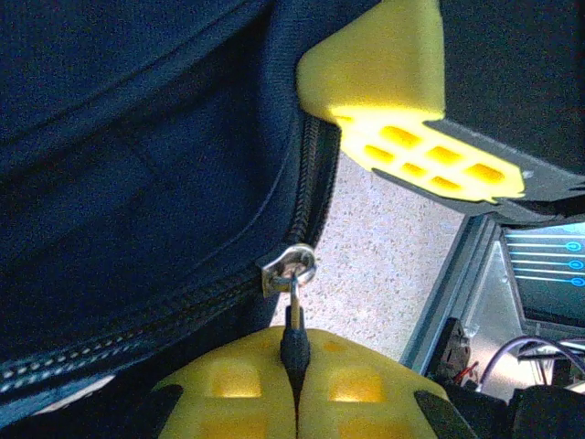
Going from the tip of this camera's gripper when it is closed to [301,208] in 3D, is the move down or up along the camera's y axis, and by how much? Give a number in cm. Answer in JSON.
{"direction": "up", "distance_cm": 3.7}

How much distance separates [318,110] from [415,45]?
0.092 feet

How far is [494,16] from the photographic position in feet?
0.253

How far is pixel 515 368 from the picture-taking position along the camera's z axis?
608 millimetres

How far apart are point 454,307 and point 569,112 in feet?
1.300

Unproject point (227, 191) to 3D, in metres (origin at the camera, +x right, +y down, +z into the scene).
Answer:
(-0.018, -0.008, 0.098)

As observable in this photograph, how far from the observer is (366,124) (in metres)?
0.089

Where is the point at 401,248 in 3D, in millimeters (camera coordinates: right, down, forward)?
(102, 27, 332)

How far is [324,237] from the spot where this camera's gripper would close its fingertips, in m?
0.163

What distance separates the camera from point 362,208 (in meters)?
0.287

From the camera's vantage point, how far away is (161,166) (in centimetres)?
10.0

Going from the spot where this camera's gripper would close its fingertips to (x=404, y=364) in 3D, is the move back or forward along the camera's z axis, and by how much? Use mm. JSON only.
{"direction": "forward", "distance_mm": 245}

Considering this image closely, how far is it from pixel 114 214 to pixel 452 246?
0.409 meters

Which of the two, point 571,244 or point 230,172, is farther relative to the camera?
point 571,244

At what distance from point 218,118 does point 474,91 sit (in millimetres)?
68

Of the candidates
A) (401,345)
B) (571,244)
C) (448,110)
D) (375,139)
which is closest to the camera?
(448,110)

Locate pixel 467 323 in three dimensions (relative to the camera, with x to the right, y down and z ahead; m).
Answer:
(0.223, 0.133, 0.451)

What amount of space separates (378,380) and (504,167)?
55mm

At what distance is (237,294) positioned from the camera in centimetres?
7.8

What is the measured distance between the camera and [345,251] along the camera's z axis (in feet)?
0.890

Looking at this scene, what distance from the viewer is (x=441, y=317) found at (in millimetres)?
397

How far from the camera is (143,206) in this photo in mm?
97

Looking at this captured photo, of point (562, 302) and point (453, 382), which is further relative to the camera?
point (562, 302)

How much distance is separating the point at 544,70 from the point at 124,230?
106mm

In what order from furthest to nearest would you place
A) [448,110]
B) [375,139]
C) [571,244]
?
1. [571,244]
2. [375,139]
3. [448,110]

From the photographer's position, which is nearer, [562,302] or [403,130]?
[403,130]

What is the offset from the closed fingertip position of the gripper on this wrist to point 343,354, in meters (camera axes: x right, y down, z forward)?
(0.009, -0.006, -0.018)
